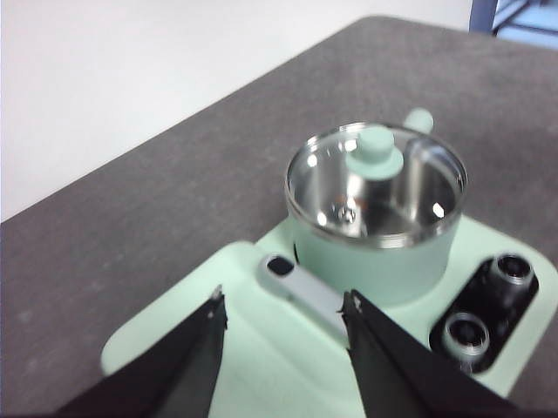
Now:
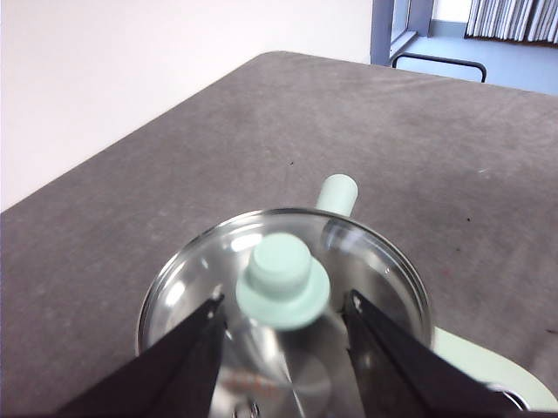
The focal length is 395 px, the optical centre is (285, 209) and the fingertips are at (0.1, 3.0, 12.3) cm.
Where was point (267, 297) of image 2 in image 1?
[364, 162]
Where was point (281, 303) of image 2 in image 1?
[372, 165]
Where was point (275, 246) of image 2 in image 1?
[374, 132]
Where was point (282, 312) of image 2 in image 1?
[372, 170]
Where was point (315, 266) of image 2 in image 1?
[395, 149]
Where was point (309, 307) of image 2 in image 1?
[388, 169]
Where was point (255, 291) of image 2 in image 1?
[357, 159]
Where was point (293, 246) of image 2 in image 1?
[385, 133]
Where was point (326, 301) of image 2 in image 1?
[399, 169]
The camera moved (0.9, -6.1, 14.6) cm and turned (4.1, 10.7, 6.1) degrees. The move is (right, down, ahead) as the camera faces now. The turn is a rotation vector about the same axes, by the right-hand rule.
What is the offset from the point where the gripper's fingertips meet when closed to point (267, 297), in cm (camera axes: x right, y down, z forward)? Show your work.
Match in image 1: (364, 162)
Lens distortion: small
Without the rotation = (364, 162) rotated by (-4.1, -10.7, -6.1) degrees = (285, 187)
Shift in y = 187 - 297 = -110 px
Pixels from centre = 187 - 209 = -22 px
Depth = (focal length · move down - pixels from centre · move ahead) / shift = (395 · (-6.1) - (-22) · 14.6) / (-110) = (-2409.5 - (-321.2)) / (-110) = -2088.3 / (-110) = 19.0 cm
Right of the camera = (x - centre x) · depth / focal length = (267 - 285) · 19.0 / 395 = -0.9 cm
Down from the camera = (y - centre y) · depth / focal length = (297 - 209) · 19.0 / 395 = 4.2 cm
Offset = (right, down, depth) - fingertips = (-0.9, 4.2, 19.0) - (0.1, 3.0, 12.3) = (-1.0, 1.2, 6.7) cm
Between the fingers? no
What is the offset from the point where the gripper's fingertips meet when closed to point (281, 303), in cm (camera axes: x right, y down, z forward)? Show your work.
Match in image 1: (372, 165)
Lens distortion: small
Without the rotation = (372, 165) rotated by (-4.1, -10.7, -6.1) degrees = (293, 189)
Shift in y = 189 - 303 = -114 px
Pixels from centre = 189 - 209 = -20 px
Depth = (focal length · move down - pixels from centre · move ahead) / shift = (395 · (-6.1) - (-20) · 14.6) / (-114) = (-2409.5 - (-292)) / (-114) = -2117.5 / (-114) = 18.6 cm
Right of the camera = (x - centre x) · depth / focal length = (281 - 285) · 18.6 / 395 = -0.2 cm
Down from the camera = (y - centre y) · depth / focal length = (303 - 209) · 18.6 / 395 = 4.4 cm
Offset = (right, down, depth) - fingertips = (-0.2, 4.4, 18.6) - (0.1, 3.0, 12.3) = (-0.3, 1.4, 6.3) cm
Between the fingers? no
